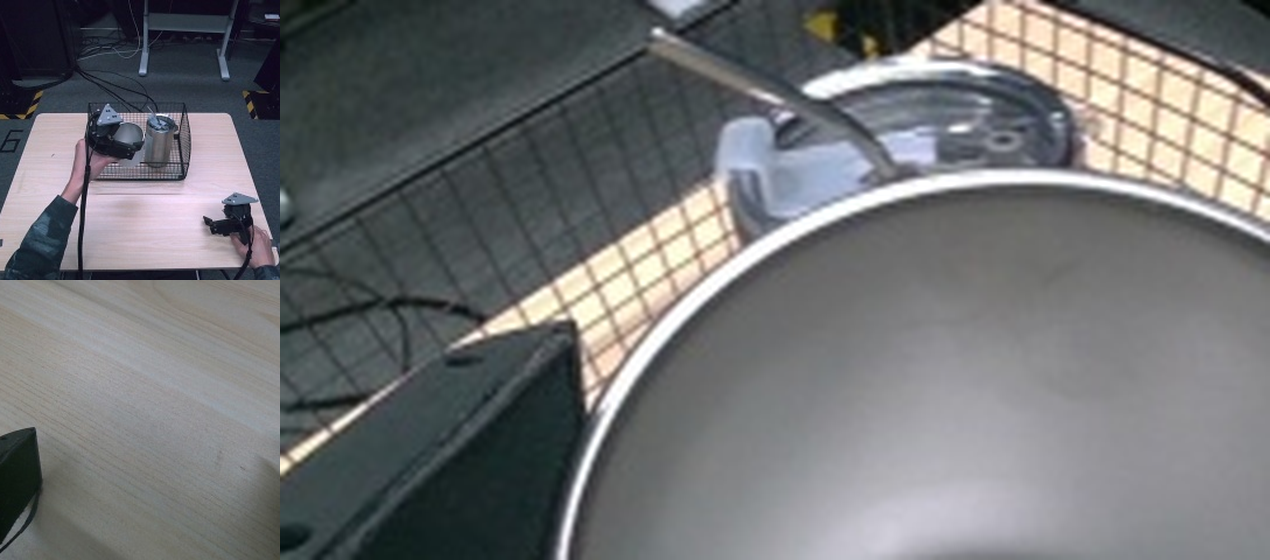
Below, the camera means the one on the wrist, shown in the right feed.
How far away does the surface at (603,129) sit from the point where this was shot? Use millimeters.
1608 mm

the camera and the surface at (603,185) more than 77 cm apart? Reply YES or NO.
YES

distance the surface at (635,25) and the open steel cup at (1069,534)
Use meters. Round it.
1.82 m

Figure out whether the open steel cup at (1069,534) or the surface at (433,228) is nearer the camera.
the open steel cup at (1069,534)

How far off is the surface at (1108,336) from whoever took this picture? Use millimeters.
99 mm

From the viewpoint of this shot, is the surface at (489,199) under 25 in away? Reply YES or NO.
NO

